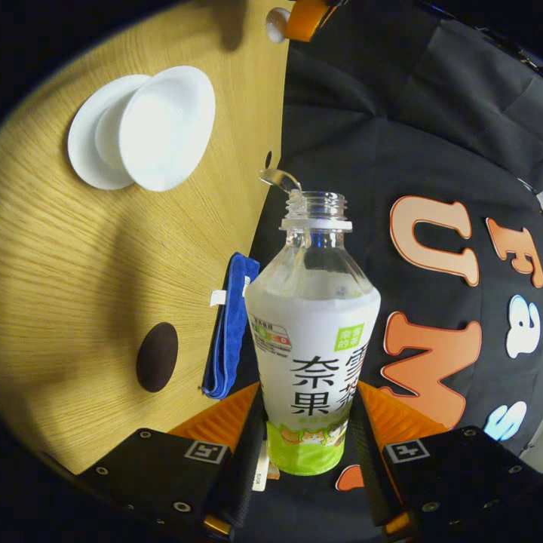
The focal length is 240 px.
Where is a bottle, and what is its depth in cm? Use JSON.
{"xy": [311, 295], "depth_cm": 7.8}
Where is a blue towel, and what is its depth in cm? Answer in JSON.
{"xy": [244, 266], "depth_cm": 60.8}
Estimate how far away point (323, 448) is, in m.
0.103
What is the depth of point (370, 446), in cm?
6.8
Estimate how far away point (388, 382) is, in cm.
47.0
